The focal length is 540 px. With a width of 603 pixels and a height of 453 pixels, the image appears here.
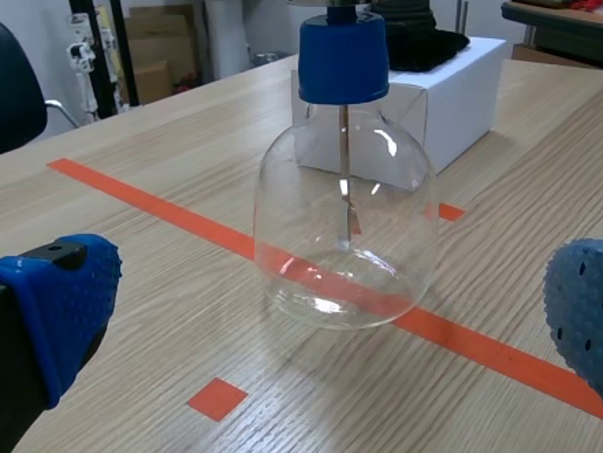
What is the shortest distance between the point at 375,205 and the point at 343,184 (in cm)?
1.7

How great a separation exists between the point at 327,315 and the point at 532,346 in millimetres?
100

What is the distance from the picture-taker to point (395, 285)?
253 millimetres

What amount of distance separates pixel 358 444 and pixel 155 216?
0.237 meters

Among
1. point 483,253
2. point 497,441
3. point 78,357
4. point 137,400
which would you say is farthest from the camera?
point 483,253

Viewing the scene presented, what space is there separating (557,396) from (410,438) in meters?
0.070

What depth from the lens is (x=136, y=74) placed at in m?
2.321

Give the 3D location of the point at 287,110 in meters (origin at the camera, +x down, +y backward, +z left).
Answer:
(-0.124, -0.588, 0.015)

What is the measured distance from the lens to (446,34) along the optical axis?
0.458m

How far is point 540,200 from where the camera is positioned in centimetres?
39.0

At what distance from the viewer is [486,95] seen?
46.6 centimetres

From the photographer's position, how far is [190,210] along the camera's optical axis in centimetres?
39.3

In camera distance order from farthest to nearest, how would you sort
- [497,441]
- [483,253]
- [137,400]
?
[483,253] > [137,400] > [497,441]

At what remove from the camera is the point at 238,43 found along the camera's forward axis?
8.237ft

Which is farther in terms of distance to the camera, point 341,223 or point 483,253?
point 483,253

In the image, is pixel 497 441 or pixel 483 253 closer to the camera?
pixel 497 441

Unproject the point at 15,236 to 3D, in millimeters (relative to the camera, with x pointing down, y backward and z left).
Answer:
(7, -369, 201)

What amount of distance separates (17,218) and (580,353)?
1.293 ft

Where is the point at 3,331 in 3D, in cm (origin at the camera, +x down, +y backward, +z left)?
(1.6, -7.7, 4.4)

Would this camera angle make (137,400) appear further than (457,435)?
Yes

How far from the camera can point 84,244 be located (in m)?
0.097

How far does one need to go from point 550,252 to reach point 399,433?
0.564 feet

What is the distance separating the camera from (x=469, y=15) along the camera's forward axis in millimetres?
2454
